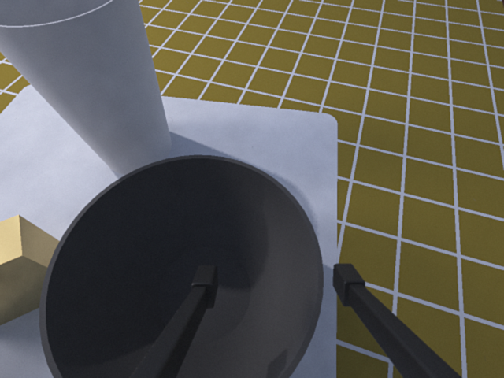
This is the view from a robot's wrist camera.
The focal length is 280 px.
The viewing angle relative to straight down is 32 deg.
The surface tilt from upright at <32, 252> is 0 deg.
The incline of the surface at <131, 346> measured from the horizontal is 52 deg.
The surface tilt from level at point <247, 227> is 51 deg.
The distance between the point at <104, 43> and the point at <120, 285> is 158 millimetres.
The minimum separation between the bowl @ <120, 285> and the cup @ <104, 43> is 52 millimetres.
